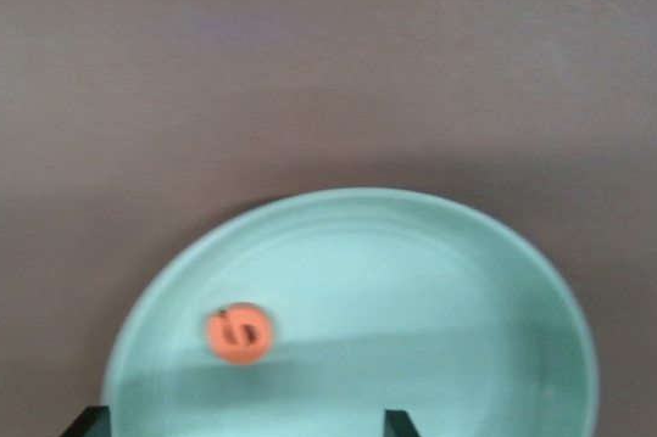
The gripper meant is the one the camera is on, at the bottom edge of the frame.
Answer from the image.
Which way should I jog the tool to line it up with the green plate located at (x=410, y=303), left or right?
right
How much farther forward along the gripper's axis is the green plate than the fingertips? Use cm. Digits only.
4.1
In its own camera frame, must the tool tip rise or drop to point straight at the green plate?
up
